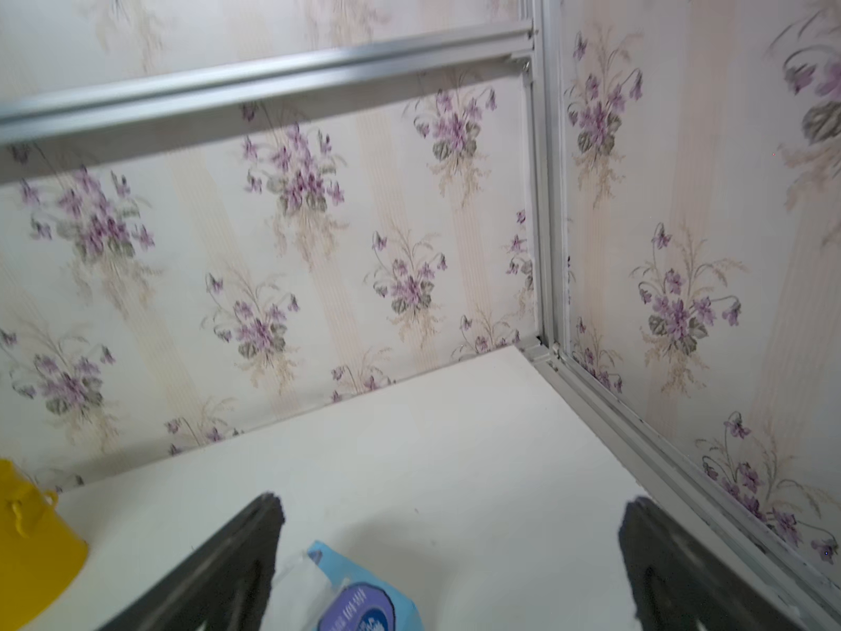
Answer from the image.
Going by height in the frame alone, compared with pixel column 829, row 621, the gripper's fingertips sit higher.
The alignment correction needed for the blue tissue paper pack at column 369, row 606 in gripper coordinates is 48 millimeters to the left and 166 millimeters down.
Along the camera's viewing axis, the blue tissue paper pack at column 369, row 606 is 223 millimeters out.
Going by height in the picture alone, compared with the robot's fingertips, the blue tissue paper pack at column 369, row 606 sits lower.
